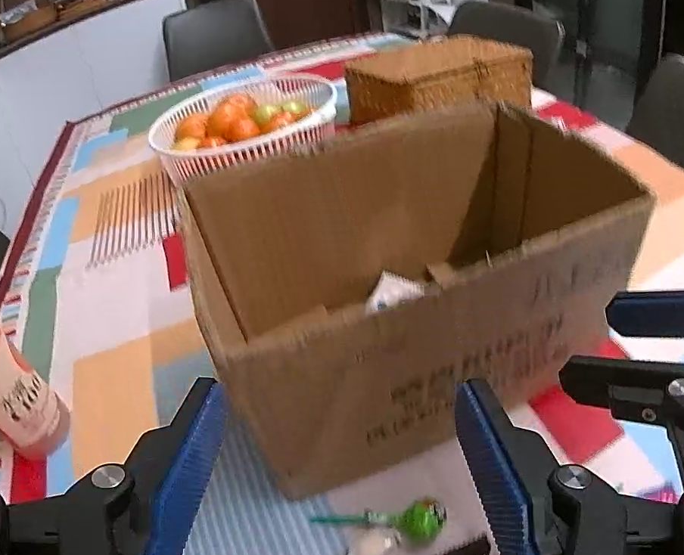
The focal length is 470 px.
Input: Distance of the surface at (117, 176) from the lens?
A) 67.7 centimetres
B) 284.7 centimetres
C) 583.9 centimetres
D) 138.8 centimetres
Output: A) 67.7 centimetres
Input: What's the depth to the green lollipop seen at (417, 516)?
A) 12.2 centimetres
B) 23.1 centimetres
Output: B) 23.1 centimetres
Input: Which is at a greater distance from the camera, the tablecloth seen at (118, 359) or the small white wrapped sweet seen at (370, 547)?
A) the tablecloth
B) the small white wrapped sweet
Output: A) the tablecloth
Input: distance from camera to the open cardboard box seen at (421, 299)?
A) 39.2 centimetres
B) 17.8 centimetres
Output: B) 17.8 centimetres
Input: When you look at this picture and think about how far things are from the camera, which would you say is nearer, the surface at (353, 356) or the surface at (265, 533)?
A) the surface at (353, 356)
B) the surface at (265, 533)
Output: A) the surface at (353, 356)
Input: depth from camera for the surface at (521, 187)
A) 54.6 centimetres
B) 90.7 centimetres
C) 32.8 centimetres
D) 150.8 centimetres
Output: C) 32.8 centimetres
Input: camera to the surface at (368, 345) distance pls
A) 2.5 centimetres
B) 18.6 centimetres
C) 9.5 centimetres
D) 4.9 centimetres
Output: B) 18.6 centimetres
Input: Need to know the nearer one: the surface at (523, 13) or the surface at (390, 10).
A) the surface at (523, 13)
B) the surface at (390, 10)
Output: A) the surface at (523, 13)
